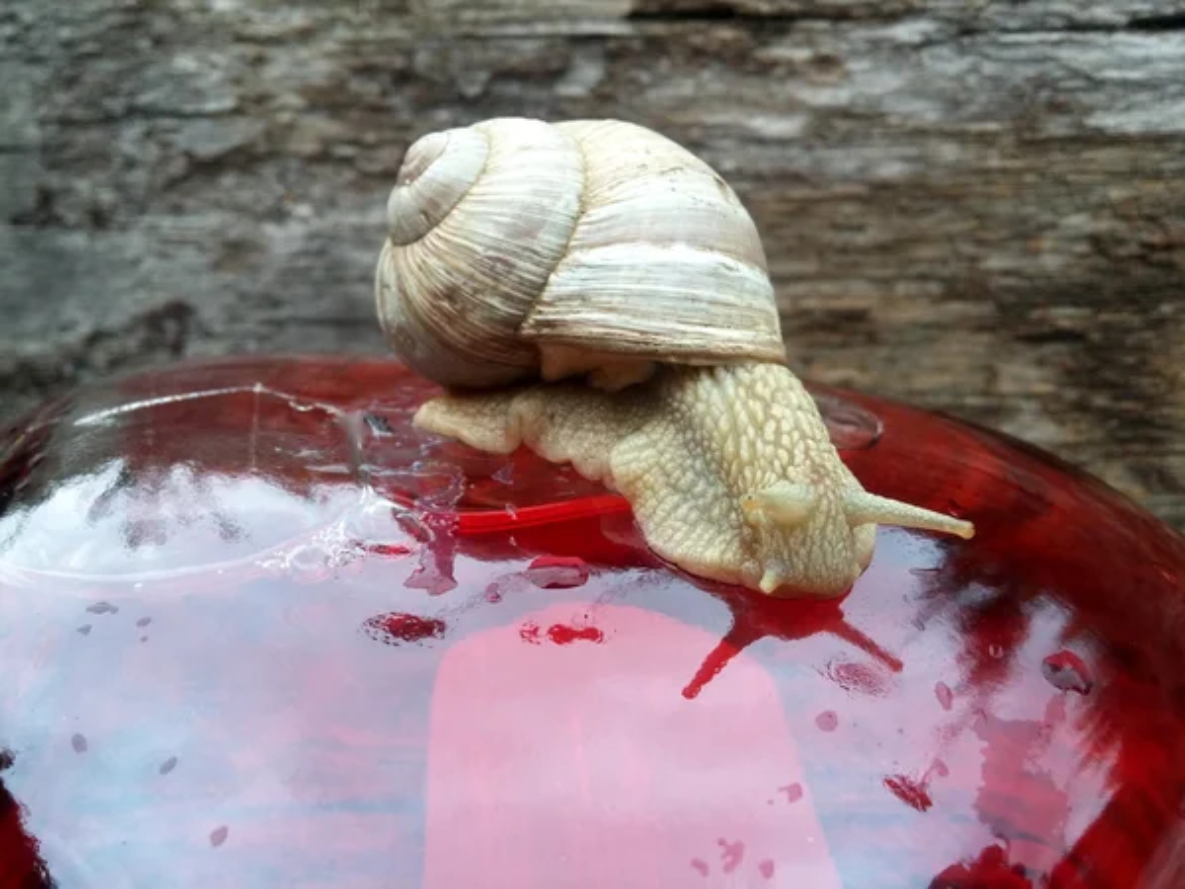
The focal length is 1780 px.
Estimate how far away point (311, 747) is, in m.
0.14
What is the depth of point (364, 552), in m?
0.16
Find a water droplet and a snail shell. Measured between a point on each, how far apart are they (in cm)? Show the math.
Water droplet: pixel (403, 629), depth ~ 15.3 cm
Snail shell: pixel (569, 257), depth ~ 17.2 cm
Difference across the image ~ 3.7 cm
Depth difference = 17.2 - 15.3 = 1.9 cm
Distance = sqrt(difference across the image**2 + depth difference**2) = sqrt(3.7**2 + 1.9**2) = 4.2 cm
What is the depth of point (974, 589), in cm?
16.1
